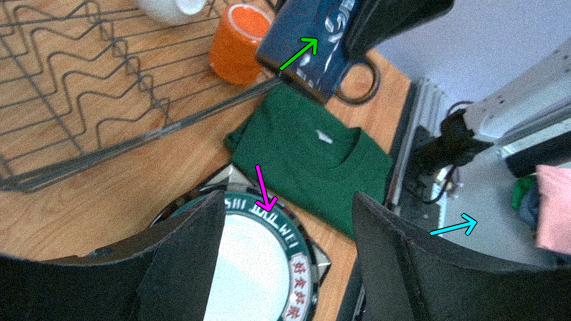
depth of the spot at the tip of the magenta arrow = 38.4 centimeters.
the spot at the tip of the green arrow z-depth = 17.6 centimeters.
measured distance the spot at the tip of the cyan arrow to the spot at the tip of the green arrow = 64.2 centimeters.
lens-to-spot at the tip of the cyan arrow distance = 63.8 centimeters.
